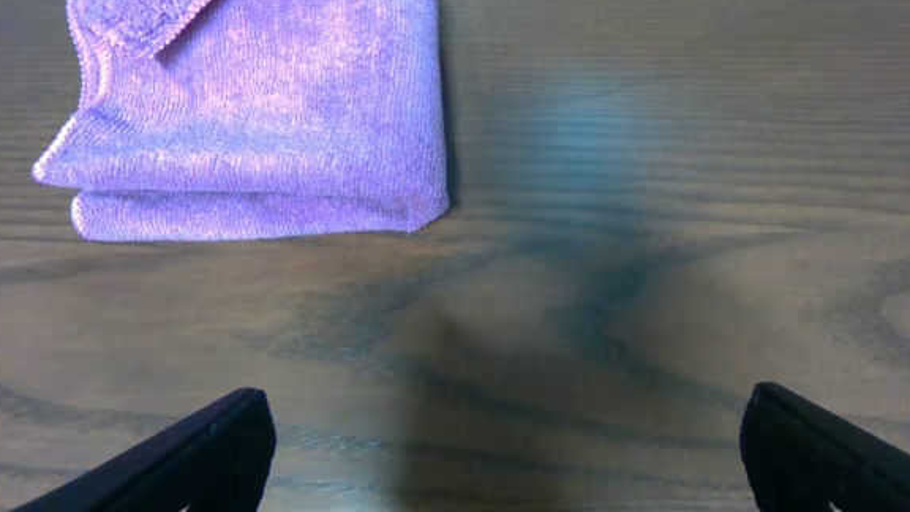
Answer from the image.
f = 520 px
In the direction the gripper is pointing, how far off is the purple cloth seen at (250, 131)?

The purple cloth seen at (250, 131) is 4.8 in ahead.

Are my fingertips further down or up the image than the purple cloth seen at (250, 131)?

In the image, the fingertips appear further down.

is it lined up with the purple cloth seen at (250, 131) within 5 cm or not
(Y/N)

N

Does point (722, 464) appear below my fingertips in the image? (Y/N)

Y.

